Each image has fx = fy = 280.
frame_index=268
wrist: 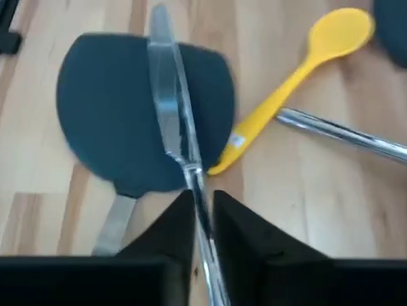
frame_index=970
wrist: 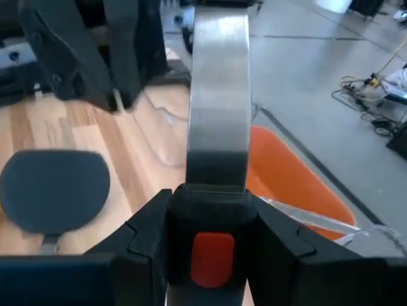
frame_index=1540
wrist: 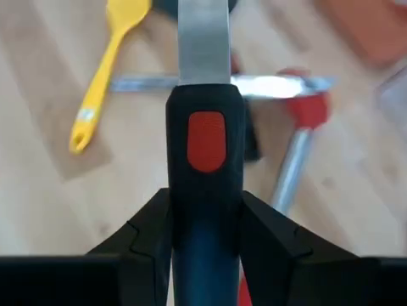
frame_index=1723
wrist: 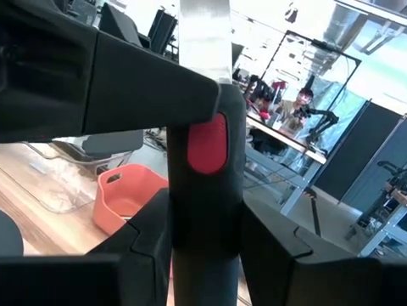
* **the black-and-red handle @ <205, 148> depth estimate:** 3.4 inches
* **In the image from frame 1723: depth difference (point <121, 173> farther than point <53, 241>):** 5.0 inches
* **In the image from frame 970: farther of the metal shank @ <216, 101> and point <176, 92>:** point <176, 92>
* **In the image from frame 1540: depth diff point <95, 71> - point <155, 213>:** 7.2 inches
